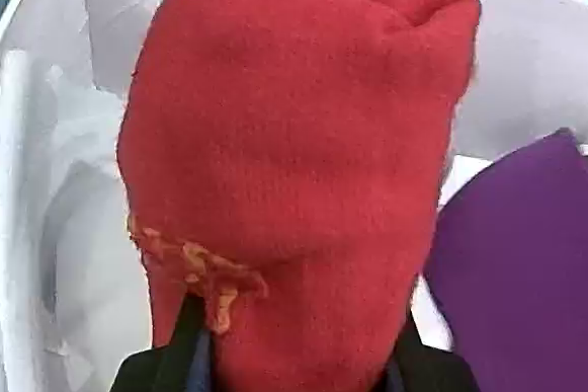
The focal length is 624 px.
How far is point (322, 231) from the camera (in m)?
0.086
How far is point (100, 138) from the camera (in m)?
0.184
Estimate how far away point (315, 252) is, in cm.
8.7
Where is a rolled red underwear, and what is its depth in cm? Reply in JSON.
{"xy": [302, 225], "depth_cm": 8.5}
